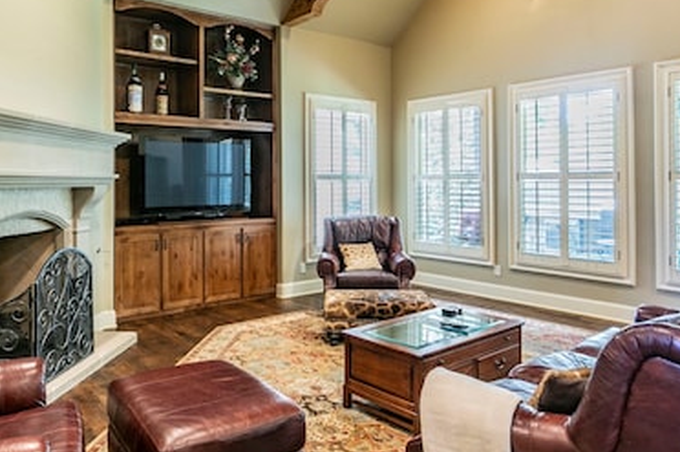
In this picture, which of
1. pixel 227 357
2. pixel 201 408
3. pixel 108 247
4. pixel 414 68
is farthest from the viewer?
pixel 414 68

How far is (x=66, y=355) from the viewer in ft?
11.6

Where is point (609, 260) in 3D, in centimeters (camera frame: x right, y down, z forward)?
(250, 30, 537)

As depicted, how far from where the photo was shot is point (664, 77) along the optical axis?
16.2ft

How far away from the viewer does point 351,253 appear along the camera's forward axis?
532cm

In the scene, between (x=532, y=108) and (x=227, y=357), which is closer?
(x=227, y=357)

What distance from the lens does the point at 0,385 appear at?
1.95 meters

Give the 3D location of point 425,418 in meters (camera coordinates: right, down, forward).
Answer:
(0.28, 0.66, 1.96)

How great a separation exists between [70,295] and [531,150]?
4662 mm

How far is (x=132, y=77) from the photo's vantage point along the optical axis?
5.06 metres

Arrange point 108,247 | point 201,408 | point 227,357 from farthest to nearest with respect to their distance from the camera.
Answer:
point 108,247
point 227,357
point 201,408

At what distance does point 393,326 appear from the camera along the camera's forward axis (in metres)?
3.40

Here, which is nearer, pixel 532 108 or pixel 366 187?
pixel 532 108

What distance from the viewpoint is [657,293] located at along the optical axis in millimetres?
5105

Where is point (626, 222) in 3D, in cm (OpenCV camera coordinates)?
(260, -6, 523)

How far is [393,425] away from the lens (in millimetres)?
3030

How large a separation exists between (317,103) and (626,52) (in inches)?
125

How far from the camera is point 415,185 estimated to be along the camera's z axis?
7046mm

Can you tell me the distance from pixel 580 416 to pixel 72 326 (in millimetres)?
3227

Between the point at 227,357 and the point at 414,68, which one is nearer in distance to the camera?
the point at 227,357

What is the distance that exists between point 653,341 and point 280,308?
4368 millimetres

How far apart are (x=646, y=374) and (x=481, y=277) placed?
4.94 meters

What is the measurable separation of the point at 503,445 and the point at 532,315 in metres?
3.95
